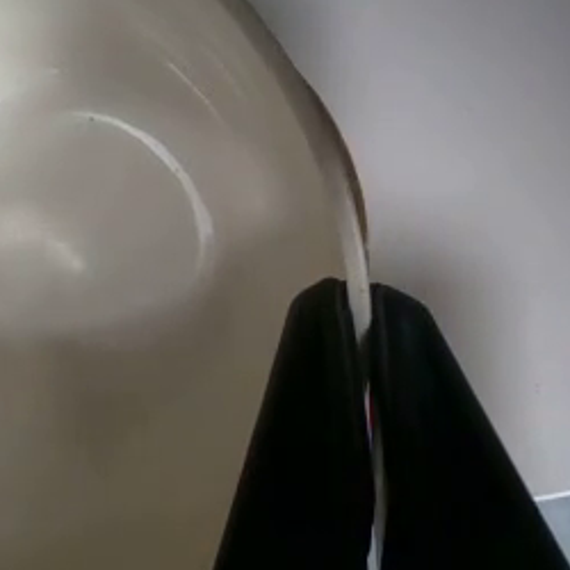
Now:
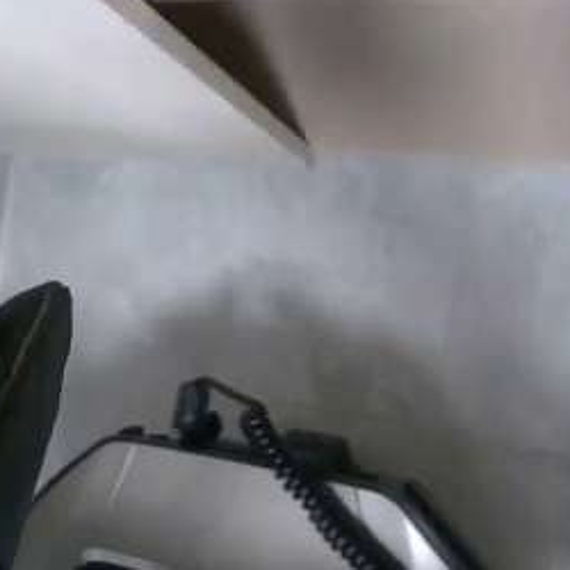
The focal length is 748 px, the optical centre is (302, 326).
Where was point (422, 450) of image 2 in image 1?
out of view
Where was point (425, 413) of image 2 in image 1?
out of view
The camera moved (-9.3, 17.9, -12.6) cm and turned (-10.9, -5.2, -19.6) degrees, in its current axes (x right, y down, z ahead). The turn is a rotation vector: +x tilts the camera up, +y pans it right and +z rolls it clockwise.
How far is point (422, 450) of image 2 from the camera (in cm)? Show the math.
In image 1: out of view, so can't triangulate
Depth ≈ 74.1 cm
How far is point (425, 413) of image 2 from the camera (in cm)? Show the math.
In image 1: out of view, so can't triangulate
Depth ≈ 74.1 cm
